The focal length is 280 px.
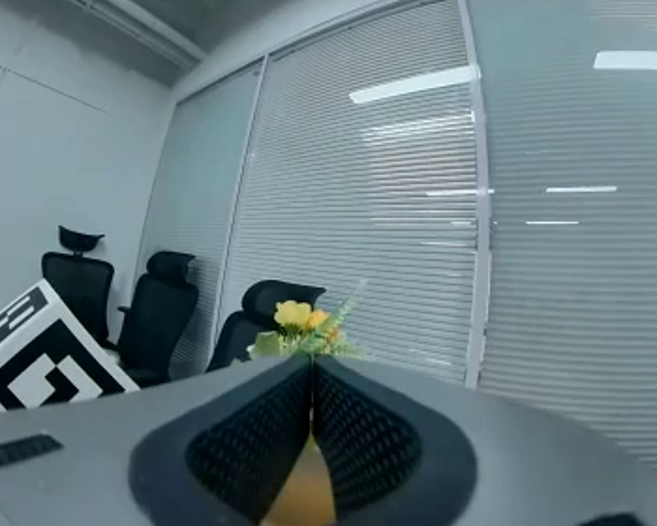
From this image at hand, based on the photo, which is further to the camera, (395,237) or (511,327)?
(395,237)

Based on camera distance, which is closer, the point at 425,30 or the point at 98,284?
the point at 425,30

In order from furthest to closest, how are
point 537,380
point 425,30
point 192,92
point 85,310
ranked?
point 192,92 → point 85,310 → point 425,30 → point 537,380

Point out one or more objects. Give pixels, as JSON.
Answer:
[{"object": "flowers", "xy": [301, 325]}]

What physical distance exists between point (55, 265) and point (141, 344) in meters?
0.933

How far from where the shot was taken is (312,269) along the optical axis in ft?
3.429

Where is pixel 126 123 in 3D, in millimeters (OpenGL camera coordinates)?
(-1579, 1040, -1722)

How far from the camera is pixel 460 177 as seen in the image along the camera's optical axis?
2.602ft

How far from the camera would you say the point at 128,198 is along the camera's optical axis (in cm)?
180.6

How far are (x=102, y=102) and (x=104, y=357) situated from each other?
2458mm

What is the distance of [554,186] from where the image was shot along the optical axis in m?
0.647

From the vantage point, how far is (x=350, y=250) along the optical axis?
97.2cm

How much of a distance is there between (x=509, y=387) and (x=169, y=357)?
1.321 m

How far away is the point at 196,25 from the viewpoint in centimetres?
186.8

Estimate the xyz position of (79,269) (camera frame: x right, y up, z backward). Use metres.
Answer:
(-1.677, -0.104, -1.547)

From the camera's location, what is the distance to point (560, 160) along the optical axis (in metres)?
0.635

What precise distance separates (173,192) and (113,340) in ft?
3.965

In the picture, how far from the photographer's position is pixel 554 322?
635mm
